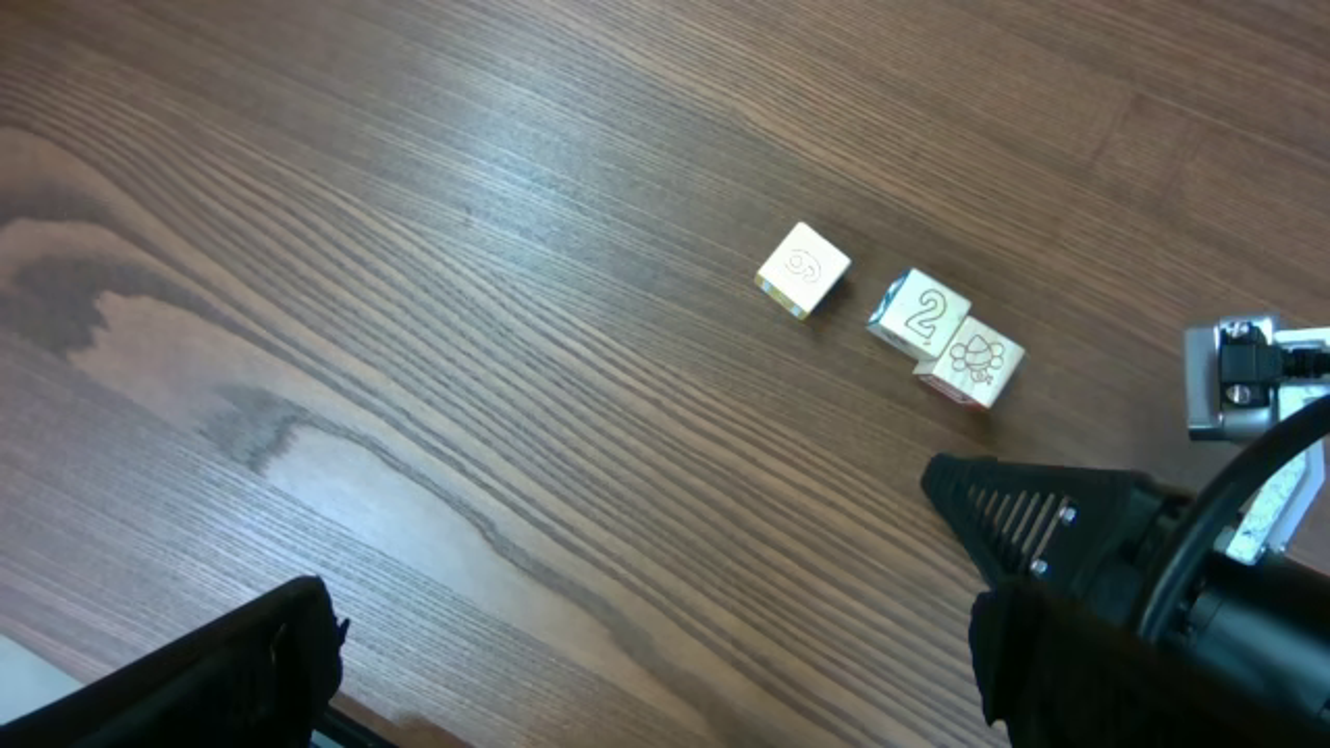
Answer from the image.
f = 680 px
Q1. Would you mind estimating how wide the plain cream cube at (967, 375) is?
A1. 2.8 centimeters

